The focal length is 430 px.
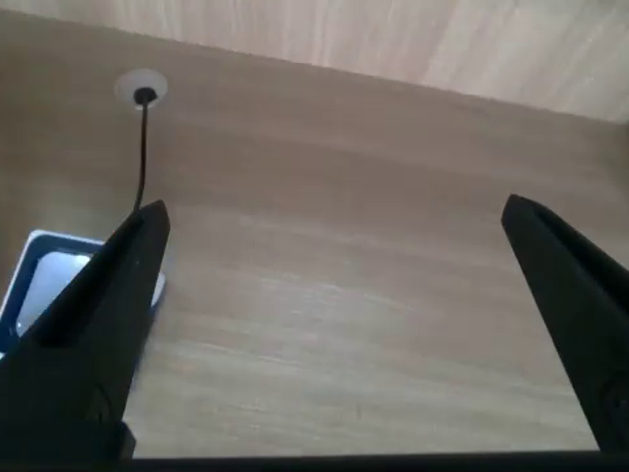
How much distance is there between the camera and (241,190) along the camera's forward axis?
1.465 feet

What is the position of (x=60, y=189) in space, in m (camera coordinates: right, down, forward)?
(-0.251, -0.046, 0.412)

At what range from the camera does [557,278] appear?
102mm

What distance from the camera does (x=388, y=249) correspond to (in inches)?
17.44

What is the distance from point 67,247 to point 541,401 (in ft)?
1.479

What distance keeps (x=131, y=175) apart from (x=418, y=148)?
325 millimetres

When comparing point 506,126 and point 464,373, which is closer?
point 464,373

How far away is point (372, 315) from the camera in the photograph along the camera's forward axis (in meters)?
0.407

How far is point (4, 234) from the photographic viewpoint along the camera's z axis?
382 millimetres

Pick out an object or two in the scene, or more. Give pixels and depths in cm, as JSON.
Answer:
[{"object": "scanner", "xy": [41, 283], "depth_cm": 34.6}]

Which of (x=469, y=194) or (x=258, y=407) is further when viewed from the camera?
(x=469, y=194)

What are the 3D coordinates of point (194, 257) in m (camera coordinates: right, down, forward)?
(-0.114, 0.021, 0.402)

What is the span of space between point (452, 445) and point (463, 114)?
385 mm

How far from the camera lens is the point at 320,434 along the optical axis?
0.354m

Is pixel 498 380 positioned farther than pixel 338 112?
No

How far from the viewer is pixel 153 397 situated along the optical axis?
0.341 metres

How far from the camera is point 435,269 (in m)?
0.442

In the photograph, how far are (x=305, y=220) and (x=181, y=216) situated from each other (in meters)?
0.125
